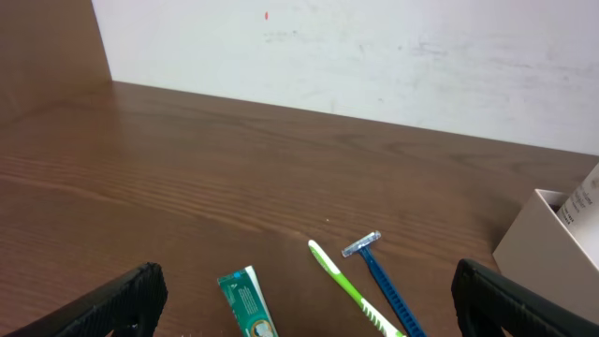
What is the lateral distance, with direction, from the gripper tips to the green toothbrush? A rough figure will do. Use a full sentence.
The lateral offset of the green toothbrush from the gripper fingertips is 0.07 m to the right.
Is the green toothpaste tube positioned to the left or right of the gripper in this frame? Use a full sentence.
The lateral correction needed for the green toothpaste tube is to the left.
tcp to the green toothpaste tube along the approach axis, how far
A rough figure will do. Use a full sentence.
The green toothpaste tube lies ahead of the gripper tips, along the gripper axis, by 0.12 m.
tcp to the green toothbrush along the approach axis, how far
A rough figure will do. Use a full sentence.
In the gripper's forward direction, the gap from the tips to the green toothbrush measures 0.09 m.
